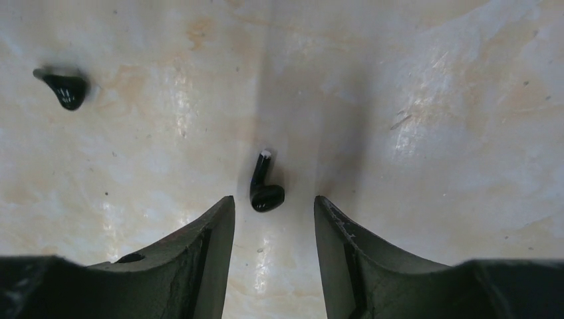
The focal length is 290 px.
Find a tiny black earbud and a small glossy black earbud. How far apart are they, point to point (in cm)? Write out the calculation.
Tiny black earbud: pixel (69, 86), depth ≈ 14.2 cm
Small glossy black earbud: pixel (267, 194), depth ≈ 15.1 cm
Difference in the image plane ≈ 11.3 cm
Depth difference = 15.1 - 14.2 = 0.9 cm
Straight-line distance = sqrt(difference in the image plane^2 + depth difference^2) = sqrt(11.3^2 + 0.9^2) = 11.3 cm
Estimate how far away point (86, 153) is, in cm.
17.1
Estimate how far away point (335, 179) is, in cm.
14.5
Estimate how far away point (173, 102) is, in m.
0.146
